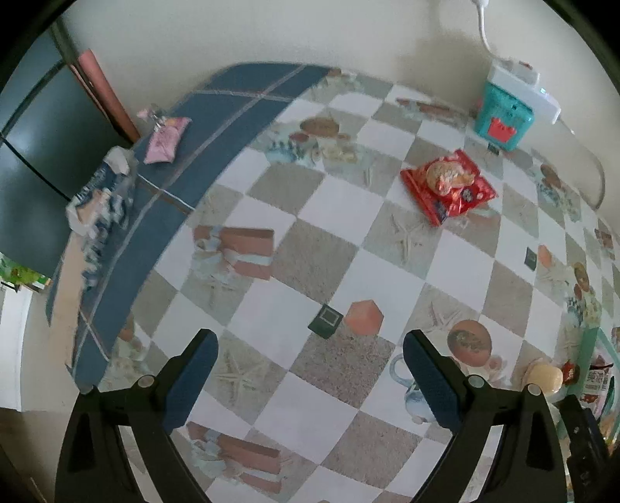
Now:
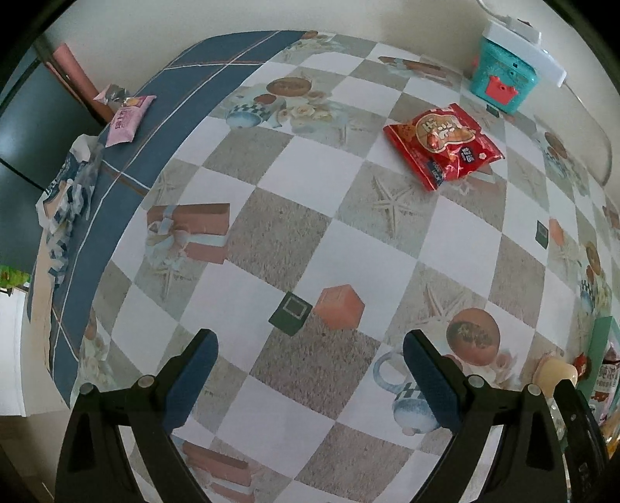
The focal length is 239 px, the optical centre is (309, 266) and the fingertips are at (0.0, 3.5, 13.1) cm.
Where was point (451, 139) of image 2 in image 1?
[454, 183]
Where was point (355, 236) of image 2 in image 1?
[377, 262]
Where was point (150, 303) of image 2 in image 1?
[197, 310]
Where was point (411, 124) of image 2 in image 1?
[423, 169]
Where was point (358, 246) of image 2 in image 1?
[379, 270]
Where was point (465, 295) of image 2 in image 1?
[462, 309]
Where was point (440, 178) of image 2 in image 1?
[444, 215]
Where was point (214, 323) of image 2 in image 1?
[258, 328]
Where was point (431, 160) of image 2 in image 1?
[437, 201]
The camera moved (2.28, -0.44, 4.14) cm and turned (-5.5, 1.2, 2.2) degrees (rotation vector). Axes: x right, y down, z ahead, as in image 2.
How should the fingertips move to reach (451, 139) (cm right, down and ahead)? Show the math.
In image 1: (454, 183)
Lens distortion: too large to triangulate
Depth by eye ~ 14.1 cm
Right of the camera ~ 11.0 cm
Down from the camera ~ -9.8 cm
Offset = (right, down, depth) - fingertips = (11.0, -9.8, 14.1) - (0.0, 3.5, 13.1) = (11.0, -13.3, 1.0) cm
Between the fingers? no
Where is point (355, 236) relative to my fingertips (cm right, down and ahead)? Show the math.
In image 1: (377, 262)
Lens distortion: too large to triangulate
Depth by eye ~ 16.1 cm
Right of the camera = (x - centre x) * depth / focal length = (355 - 309) * 16.1 / 239 = 3.1 cm
Down from the camera = (y - centre y) * depth / focal length = (236 - 266) * 16.1 / 239 = -2.0 cm
Offset = (right, down, depth) - fingertips = (3.1, -2.0, 16.1) - (0.0, 3.5, 13.1) = (3.1, -5.5, 3.0) cm
Between the fingers? no
